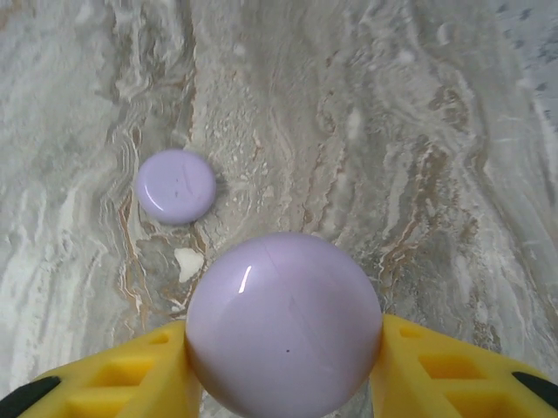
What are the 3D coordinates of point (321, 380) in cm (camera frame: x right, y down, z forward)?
(1.0, 4.1, 8.1)

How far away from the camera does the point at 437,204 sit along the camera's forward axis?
0.962ft

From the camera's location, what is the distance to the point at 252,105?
0.268 metres

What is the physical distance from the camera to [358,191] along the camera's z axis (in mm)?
273

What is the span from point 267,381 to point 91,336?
0.154 m

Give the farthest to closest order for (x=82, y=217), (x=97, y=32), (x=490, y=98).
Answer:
1. (x=490, y=98)
2. (x=97, y=32)
3. (x=82, y=217)

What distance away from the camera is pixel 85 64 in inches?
9.34

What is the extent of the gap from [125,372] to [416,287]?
0.774ft

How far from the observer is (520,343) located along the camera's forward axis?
27.5 cm

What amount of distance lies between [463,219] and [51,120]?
0.325 meters

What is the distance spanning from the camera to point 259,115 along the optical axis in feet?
0.876

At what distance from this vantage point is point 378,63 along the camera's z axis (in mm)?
325

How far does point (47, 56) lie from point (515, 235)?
40.5 cm

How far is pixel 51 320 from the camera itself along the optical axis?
0.613ft

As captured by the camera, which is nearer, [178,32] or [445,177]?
[178,32]

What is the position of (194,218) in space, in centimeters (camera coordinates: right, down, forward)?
(-5.4, 0.6, 21.5)

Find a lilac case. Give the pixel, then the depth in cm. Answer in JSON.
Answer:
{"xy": [283, 322], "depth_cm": 7.9}

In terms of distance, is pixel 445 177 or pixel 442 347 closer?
pixel 442 347
